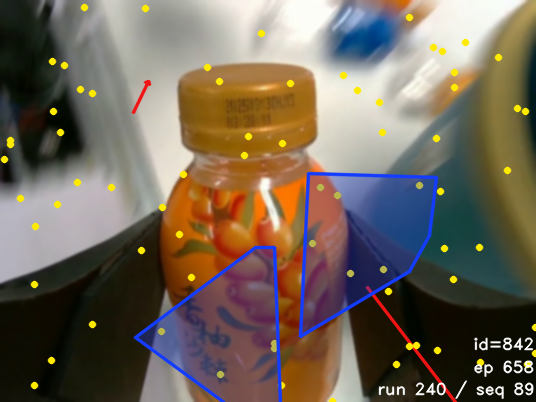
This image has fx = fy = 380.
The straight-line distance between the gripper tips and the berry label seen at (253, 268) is 47 mm.
